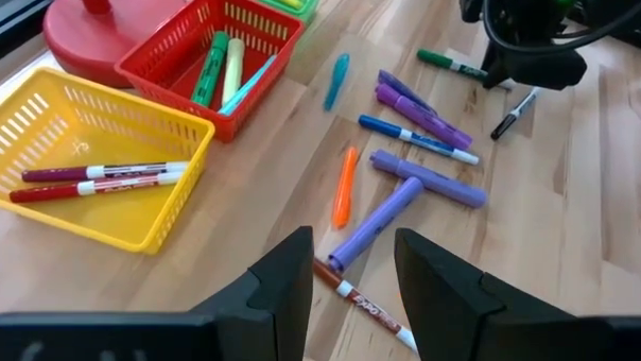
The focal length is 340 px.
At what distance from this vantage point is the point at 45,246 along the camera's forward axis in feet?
0.878

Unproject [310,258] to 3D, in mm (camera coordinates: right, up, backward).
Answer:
(-3, -20, -87)

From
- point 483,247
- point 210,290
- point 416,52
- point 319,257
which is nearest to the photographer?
point 210,290

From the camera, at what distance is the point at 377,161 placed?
13.50 inches

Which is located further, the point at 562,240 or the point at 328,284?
the point at 562,240

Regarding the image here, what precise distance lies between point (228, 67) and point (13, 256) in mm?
245

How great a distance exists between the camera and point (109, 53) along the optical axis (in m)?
0.338

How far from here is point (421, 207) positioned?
13.29 inches

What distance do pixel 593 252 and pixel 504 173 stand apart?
4.59 inches

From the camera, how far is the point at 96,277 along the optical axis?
10.33 inches

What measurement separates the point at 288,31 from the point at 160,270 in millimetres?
265

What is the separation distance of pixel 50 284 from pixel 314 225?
0.206m

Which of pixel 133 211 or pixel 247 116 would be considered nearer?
pixel 133 211

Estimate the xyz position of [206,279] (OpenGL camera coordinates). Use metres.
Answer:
(-0.091, -0.079, -0.274)

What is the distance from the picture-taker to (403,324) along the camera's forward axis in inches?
10.98

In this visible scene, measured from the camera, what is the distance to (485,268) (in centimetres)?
31.5

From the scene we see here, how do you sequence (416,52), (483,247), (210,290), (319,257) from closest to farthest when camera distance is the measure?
1. (210,290)
2. (319,257)
3. (483,247)
4. (416,52)

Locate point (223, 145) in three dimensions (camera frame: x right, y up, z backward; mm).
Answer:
(-94, 33, -338)

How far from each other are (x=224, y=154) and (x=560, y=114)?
1.403 feet

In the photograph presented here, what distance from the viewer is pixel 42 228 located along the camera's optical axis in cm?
27.4

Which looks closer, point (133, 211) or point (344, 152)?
point (133, 211)

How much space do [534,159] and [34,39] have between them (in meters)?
0.562

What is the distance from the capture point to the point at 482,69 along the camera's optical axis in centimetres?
45.7
